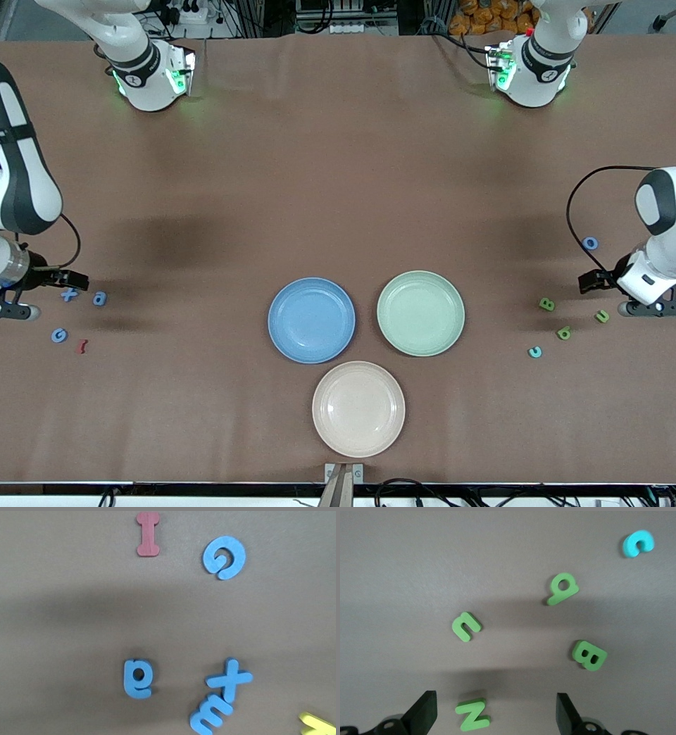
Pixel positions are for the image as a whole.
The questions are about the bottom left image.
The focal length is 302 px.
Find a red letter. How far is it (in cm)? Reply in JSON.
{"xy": [148, 532], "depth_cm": 22.8}
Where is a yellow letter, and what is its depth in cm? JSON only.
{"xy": [319, 730], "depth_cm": 25.7}
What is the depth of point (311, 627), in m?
0.248
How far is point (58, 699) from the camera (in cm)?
26.2
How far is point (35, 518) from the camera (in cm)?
23.2
